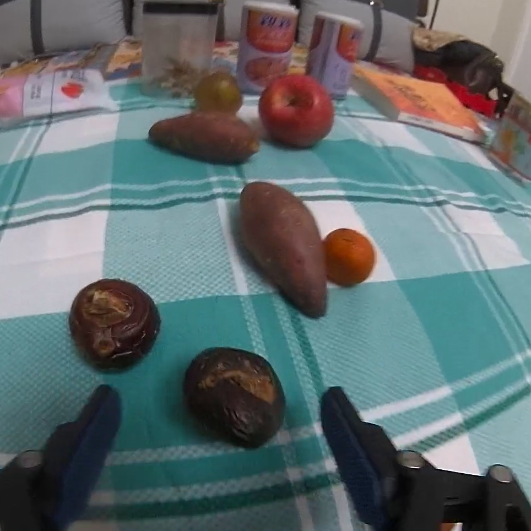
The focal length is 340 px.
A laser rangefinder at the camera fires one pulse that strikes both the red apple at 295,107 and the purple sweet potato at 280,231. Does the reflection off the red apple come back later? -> yes
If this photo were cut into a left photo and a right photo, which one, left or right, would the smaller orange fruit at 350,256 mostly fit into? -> right
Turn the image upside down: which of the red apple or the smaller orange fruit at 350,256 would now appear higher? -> the smaller orange fruit
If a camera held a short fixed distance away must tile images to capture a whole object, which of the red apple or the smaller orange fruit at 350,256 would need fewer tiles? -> the smaller orange fruit
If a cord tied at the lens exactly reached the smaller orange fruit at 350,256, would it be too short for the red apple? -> yes
